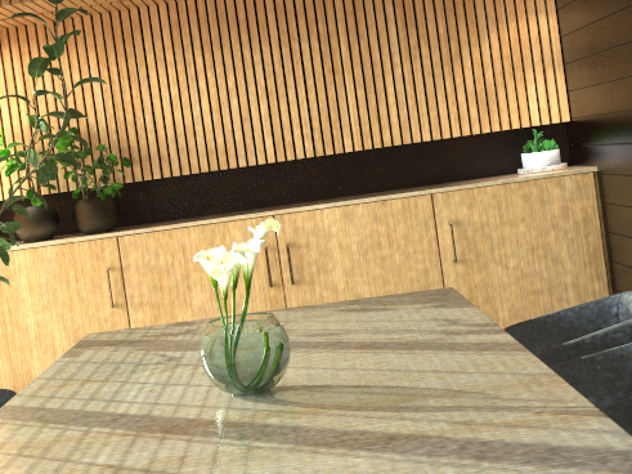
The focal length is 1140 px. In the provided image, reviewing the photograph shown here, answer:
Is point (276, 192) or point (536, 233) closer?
point (536, 233)

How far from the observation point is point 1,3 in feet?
26.8

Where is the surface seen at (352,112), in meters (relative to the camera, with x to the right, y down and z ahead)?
(0.29, -1.02, 9.42)

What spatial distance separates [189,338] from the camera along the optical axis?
5062 mm

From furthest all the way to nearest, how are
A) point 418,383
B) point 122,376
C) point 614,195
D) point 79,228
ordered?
point 79,228 → point 614,195 → point 122,376 → point 418,383

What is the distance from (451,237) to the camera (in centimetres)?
880

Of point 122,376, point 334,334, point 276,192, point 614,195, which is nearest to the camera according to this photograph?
point 122,376

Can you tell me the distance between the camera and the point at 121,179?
9.42m

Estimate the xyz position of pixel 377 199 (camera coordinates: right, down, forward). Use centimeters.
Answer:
(47, -29, 885)

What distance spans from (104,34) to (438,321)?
18.2ft

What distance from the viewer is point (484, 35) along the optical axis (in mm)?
9387

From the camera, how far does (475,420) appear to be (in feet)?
9.83

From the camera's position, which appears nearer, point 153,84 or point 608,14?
point 608,14

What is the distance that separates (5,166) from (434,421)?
7.08 metres

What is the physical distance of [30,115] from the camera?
9.15m

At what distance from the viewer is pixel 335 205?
8.85 m

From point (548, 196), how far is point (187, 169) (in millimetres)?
2889

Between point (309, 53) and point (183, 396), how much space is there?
597 cm

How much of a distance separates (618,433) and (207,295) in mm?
6351

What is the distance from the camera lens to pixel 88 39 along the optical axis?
933cm

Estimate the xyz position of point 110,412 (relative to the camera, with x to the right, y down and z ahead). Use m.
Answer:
(-0.66, 0.57, 3.65)

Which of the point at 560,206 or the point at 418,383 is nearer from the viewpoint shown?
the point at 418,383

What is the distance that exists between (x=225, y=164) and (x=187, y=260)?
1.00 m
